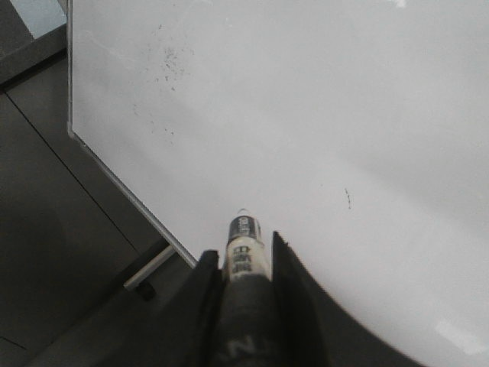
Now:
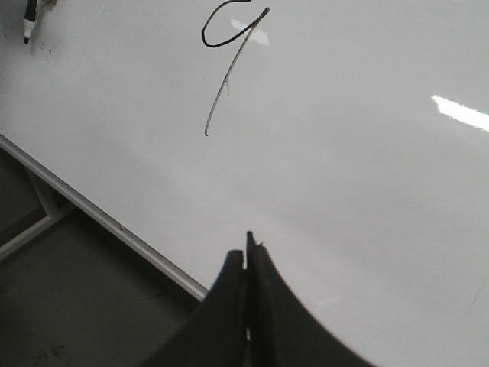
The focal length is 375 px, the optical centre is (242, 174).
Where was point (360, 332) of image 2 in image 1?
out of view
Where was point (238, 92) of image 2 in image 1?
[363, 208]
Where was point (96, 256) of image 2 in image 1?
hidden
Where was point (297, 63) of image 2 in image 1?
[442, 188]
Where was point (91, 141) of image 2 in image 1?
[210, 224]
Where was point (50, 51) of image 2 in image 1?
[171, 133]
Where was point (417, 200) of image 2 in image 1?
out of view
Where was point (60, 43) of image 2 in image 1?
[179, 127]
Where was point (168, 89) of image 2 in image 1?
[282, 189]
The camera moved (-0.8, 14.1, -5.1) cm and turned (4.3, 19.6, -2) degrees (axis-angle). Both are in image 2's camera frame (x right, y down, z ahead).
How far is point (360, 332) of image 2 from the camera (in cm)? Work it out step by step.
Same point in image 1: out of view, so can't triangulate
Estimated depth ≈ 35.6 cm
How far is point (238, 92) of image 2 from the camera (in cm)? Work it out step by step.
Same point in image 1: (363, 208)
Lens distortion: small
Without the rotation = (363, 208) rotated by (-4.3, -19.6, 2) degrees = (230, 236)
Parallax in y = 236 - 92 = 144 px
Pixels from centre = 236 - 174 = 62 px
Depth = (focal length × move down - pixels from centre × move ahead) / parallax = (375 × 14.1 - 62 × (-5.1)) / 144 = (5287.5 - (-316.2)) / 144 = 5603.7 / 144 = 38.9 cm
